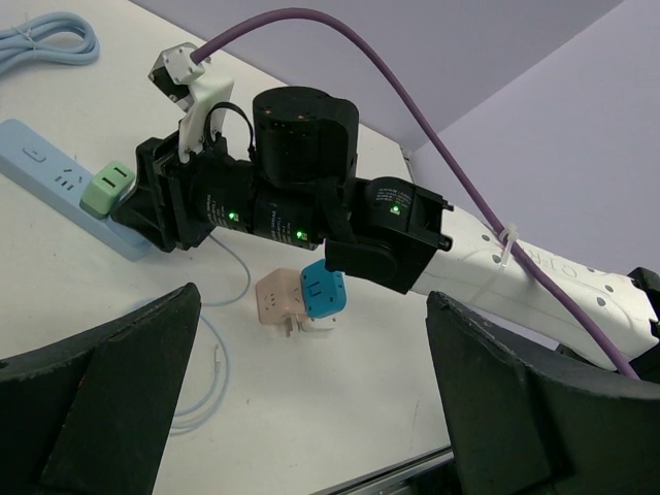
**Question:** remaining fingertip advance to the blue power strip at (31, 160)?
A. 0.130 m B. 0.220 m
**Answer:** B

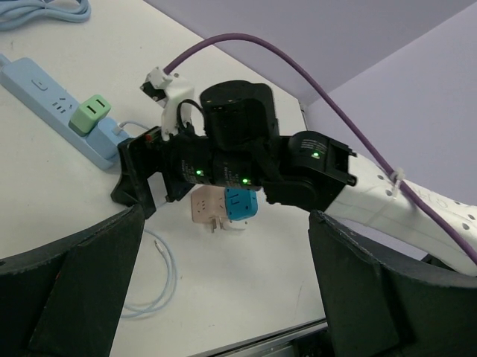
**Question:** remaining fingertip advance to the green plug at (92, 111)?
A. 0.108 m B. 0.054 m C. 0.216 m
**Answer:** C

